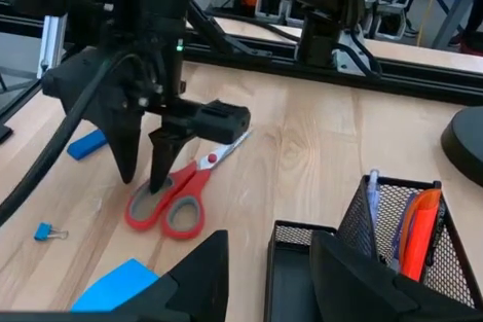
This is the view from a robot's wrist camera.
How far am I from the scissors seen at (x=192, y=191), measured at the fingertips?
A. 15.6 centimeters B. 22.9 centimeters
B. 22.9 centimeters
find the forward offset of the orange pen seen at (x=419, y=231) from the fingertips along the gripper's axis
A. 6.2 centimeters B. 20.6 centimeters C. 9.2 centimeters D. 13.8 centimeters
C. 9.2 centimeters
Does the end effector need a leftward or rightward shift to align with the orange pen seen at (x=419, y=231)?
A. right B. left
A. right
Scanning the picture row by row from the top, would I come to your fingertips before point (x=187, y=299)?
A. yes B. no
A. yes
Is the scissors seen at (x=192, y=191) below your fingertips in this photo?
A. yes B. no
B. no
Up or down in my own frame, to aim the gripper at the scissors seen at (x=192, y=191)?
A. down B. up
A. down
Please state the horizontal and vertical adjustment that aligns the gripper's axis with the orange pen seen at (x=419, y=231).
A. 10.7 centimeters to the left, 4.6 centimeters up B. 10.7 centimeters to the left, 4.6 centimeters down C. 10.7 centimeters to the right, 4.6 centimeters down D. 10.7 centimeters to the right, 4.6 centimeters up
C. 10.7 centimeters to the right, 4.6 centimeters down
